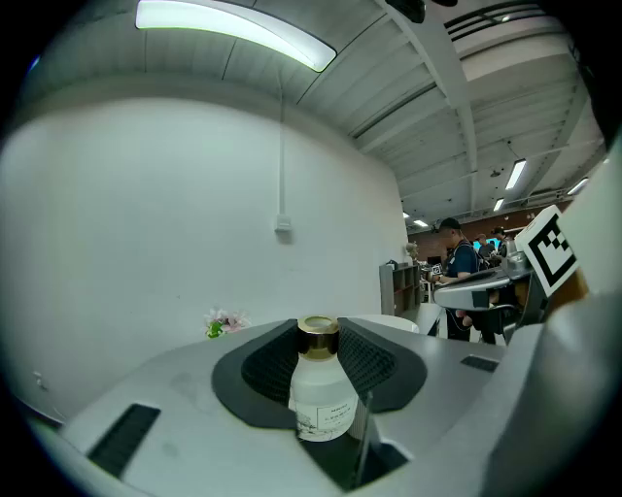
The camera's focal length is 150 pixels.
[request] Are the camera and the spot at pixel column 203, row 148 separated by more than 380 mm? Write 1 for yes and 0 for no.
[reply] 1
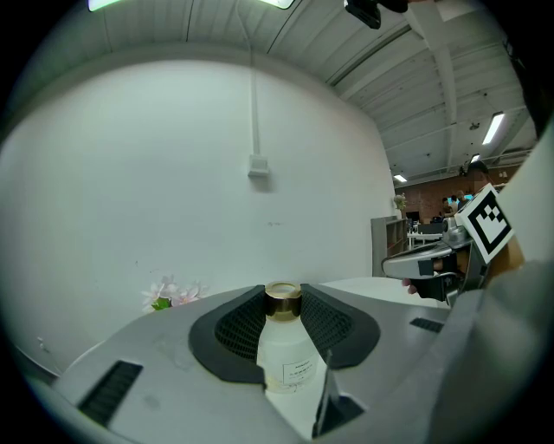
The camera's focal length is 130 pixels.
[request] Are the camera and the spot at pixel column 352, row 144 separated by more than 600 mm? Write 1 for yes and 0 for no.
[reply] 1
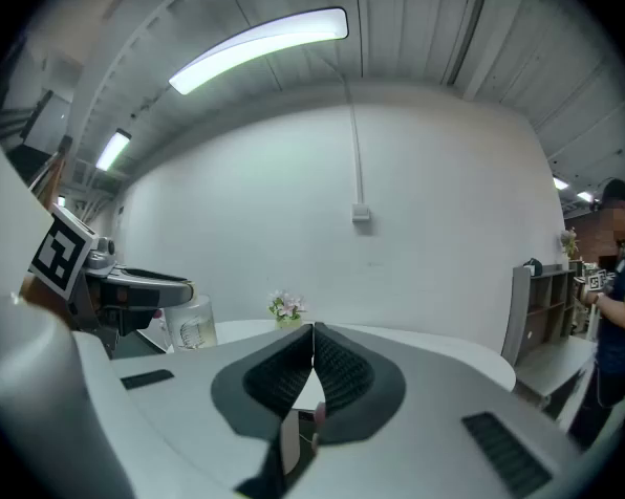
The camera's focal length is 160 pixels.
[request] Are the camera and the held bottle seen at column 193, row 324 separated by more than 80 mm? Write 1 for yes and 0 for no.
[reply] 1
